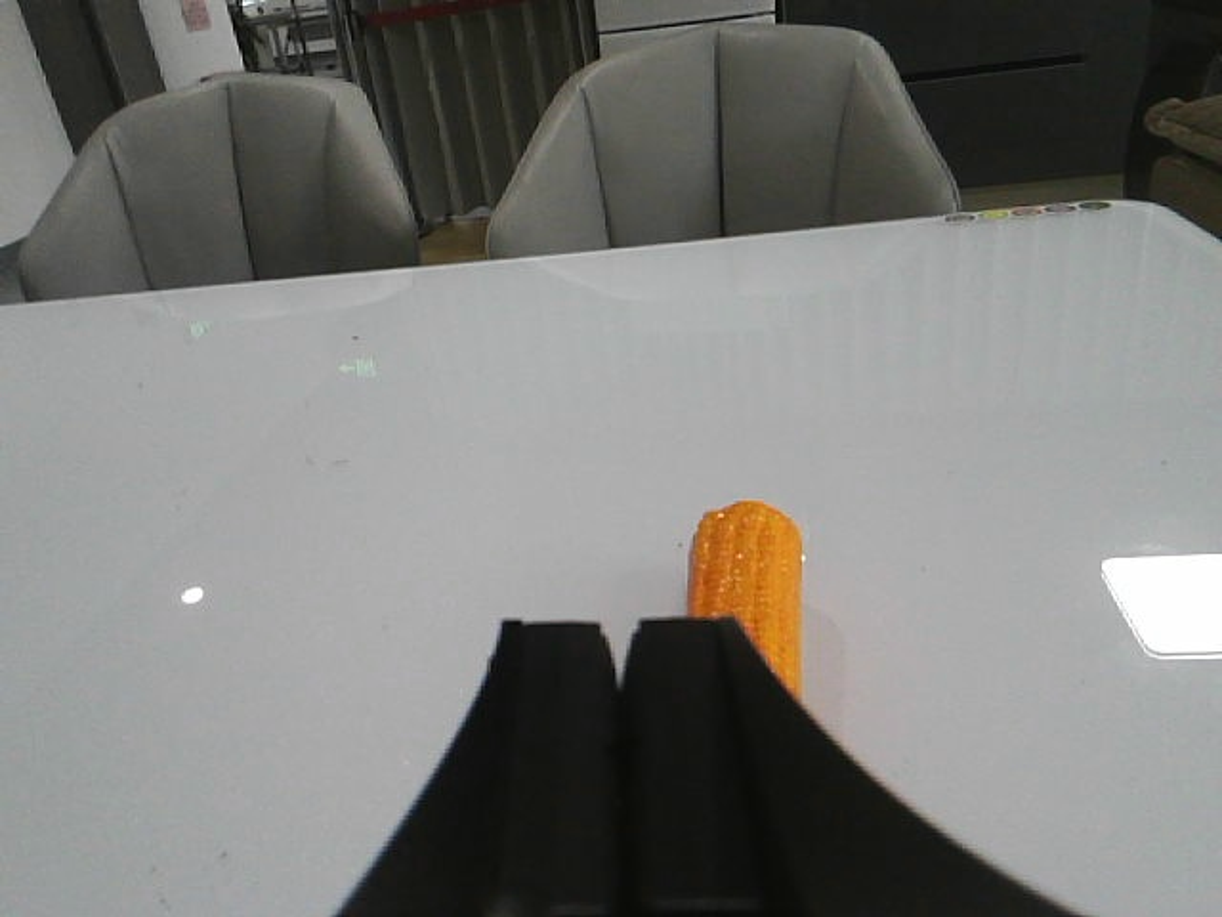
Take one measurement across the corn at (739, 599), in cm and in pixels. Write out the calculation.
Actual size ≈ 4.2 cm
Opposite edges: (688, 599), (800, 599)
Apparent size = 800 − 688 = 112 px
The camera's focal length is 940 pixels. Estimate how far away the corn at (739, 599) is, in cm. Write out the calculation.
Distance = focal length × actual size / apparent size = 940 × 4.2 / 112 = 35.2 cm
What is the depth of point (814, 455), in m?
0.507
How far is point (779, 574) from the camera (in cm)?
35.8
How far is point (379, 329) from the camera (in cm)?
77.3
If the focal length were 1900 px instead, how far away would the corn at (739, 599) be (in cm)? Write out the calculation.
Distance = focal length × actual size / apparent size = 1900 × 4.2 / 112 = 71.2 cm
